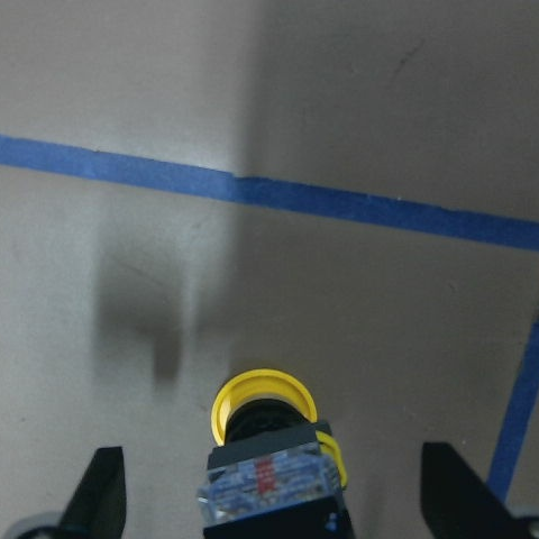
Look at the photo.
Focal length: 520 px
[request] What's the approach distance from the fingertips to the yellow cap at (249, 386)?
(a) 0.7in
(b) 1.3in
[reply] (b)
